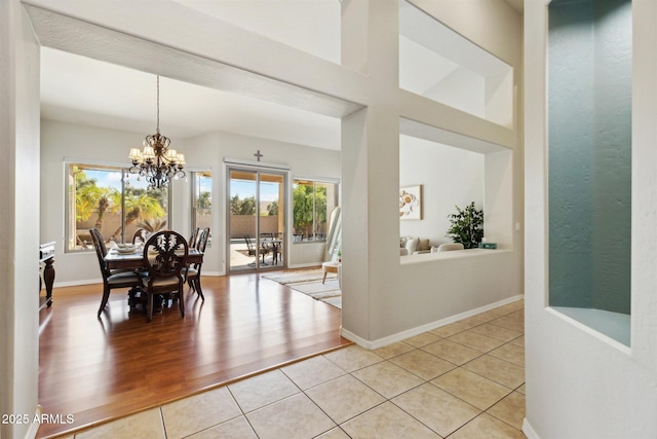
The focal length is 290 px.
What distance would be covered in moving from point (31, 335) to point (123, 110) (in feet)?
14.9

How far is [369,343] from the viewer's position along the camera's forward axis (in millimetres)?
2695

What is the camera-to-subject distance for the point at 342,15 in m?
2.93

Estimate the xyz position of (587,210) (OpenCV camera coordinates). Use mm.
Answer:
(1369, -49, 1520)

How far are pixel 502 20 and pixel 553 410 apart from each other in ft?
15.6

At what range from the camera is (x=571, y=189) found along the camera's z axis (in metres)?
1.55

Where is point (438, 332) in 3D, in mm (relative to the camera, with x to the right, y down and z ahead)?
(1198, 1226, 3125)

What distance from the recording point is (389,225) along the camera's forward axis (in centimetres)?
283

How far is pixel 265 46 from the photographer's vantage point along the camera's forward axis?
7.02 ft

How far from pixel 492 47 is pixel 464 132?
1.43m

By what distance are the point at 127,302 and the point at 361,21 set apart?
15.3ft

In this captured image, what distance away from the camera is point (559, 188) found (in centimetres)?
156

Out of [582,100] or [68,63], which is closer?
[582,100]

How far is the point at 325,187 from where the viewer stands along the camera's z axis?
26.2 feet

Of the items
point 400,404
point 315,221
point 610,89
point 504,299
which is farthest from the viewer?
point 315,221

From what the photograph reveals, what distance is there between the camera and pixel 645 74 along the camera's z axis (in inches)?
38.2

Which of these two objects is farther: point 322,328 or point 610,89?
point 322,328

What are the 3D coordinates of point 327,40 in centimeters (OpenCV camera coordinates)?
(-1, -233, 375)

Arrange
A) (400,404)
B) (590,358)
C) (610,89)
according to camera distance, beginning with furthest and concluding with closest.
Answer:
1. (400,404)
2. (610,89)
3. (590,358)

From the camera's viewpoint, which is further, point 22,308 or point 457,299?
point 457,299

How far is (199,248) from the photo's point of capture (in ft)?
14.5

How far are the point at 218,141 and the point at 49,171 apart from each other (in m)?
2.95

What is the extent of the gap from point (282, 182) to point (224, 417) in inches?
231
